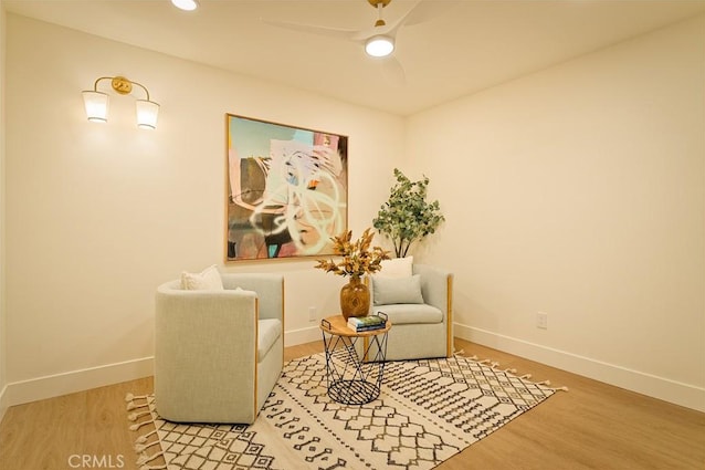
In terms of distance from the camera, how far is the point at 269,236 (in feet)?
11.6

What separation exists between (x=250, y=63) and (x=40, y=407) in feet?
9.77

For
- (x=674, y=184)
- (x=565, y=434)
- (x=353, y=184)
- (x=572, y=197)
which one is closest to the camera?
(x=565, y=434)

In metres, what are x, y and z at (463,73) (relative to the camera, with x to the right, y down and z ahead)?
(1.02, -1.49, 3.39)

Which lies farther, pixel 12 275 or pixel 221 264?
pixel 221 264

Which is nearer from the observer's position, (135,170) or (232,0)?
(232,0)

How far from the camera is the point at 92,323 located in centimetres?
274

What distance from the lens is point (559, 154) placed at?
3164 mm

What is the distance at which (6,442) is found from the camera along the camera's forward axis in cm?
201

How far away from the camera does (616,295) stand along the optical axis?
283 cm

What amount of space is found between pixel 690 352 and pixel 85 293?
4.27m

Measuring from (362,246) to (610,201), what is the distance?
77.5 inches

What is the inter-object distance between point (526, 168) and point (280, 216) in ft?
7.80

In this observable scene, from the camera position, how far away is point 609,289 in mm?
2870

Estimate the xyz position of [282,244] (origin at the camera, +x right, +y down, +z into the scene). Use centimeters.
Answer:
(-69, 10, 362)

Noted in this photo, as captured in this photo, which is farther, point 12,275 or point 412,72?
point 412,72

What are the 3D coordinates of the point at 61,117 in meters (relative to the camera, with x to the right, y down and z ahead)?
(-2.07, -0.83, 2.61)

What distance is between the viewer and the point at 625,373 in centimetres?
276

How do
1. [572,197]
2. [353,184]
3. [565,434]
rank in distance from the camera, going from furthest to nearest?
[353,184], [572,197], [565,434]

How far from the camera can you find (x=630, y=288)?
276cm

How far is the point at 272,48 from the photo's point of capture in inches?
115

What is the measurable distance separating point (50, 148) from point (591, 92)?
4109 mm

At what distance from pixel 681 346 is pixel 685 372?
0.55 ft
